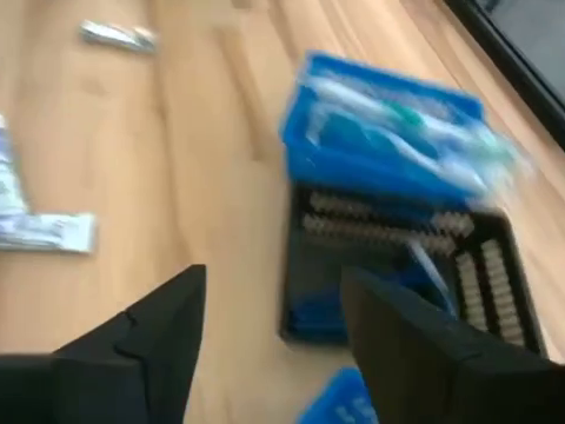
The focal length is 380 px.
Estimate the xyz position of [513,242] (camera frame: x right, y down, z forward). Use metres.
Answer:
(0.153, 0.020, 0.269)

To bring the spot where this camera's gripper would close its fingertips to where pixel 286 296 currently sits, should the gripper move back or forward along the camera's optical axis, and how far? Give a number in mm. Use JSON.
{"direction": "forward", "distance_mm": 147}

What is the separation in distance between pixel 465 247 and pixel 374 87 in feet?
0.51

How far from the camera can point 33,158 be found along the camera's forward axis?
0.974ft

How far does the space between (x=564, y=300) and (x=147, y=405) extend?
35.2 cm

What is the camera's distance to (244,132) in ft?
1.15

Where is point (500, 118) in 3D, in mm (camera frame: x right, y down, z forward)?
(228, -98, 424)

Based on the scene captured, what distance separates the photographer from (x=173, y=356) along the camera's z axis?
0.236 ft

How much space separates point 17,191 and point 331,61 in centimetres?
27.6

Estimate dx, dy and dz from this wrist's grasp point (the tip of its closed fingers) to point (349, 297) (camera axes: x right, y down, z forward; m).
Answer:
(0.018, 0.003, -0.007)

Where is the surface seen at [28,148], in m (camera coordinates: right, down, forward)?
(-0.214, -0.053, 0.301)

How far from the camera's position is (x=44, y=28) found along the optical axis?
0.38 m

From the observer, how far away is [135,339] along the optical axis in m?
0.06

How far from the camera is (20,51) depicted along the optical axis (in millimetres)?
359

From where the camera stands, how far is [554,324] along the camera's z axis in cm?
30.3

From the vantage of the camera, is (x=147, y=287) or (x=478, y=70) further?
(x=478, y=70)

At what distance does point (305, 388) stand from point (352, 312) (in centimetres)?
16.9

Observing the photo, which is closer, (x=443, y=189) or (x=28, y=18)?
(x=443, y=189)

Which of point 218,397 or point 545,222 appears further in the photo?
point 545,222

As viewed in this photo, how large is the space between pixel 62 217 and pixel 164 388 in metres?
0.25

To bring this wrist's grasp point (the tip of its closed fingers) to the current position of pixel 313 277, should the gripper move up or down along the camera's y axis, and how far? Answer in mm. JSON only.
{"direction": "down", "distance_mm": 29}

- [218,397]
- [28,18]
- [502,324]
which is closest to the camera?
[218,397]

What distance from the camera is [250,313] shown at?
0.26m

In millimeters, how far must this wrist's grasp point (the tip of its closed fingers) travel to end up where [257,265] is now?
176

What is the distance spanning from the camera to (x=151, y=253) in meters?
0.27

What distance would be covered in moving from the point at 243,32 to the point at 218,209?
0.24m

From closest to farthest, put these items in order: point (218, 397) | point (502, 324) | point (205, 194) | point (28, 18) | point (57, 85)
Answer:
point (218, 397) < point (502, 324) < point (205, 194) < point (57, 85) < point (28, 18)
